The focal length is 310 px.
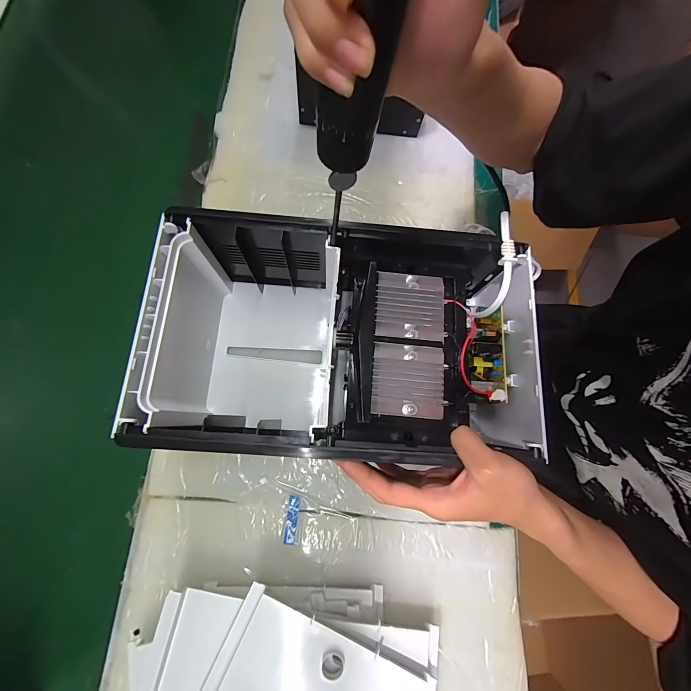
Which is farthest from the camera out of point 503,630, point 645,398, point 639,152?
point 503,630

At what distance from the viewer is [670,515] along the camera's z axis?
0.232m

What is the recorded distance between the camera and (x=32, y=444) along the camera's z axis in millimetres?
470

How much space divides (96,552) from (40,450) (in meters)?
0.183

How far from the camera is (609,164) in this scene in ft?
0.790

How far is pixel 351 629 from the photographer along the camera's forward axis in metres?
0.293

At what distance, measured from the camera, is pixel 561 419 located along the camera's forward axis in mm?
360

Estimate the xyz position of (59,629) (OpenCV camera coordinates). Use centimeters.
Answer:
(-32.8, 32.5, 35.8)

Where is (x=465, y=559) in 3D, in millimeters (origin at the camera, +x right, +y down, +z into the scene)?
(136, 243, 355)

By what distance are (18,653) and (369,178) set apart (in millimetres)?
699

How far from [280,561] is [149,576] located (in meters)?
0.137

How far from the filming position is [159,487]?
354 millimetres

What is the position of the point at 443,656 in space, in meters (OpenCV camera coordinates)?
(0.103, 0.329, 0.332)

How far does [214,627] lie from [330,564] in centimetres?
13.2

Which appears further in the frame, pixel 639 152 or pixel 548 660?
pixel 548 660

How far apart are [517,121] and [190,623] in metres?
0.543

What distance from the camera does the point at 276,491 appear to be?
1.174 ft

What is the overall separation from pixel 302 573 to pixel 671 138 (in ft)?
1.595

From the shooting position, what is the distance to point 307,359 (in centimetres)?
39.7

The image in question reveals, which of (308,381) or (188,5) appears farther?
(188,5)

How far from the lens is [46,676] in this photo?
334 mm

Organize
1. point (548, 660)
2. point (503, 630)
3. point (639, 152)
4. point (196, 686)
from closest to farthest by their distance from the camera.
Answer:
point (639, 152) → point (196, 686) → point (503, 630) → point (548, 660)
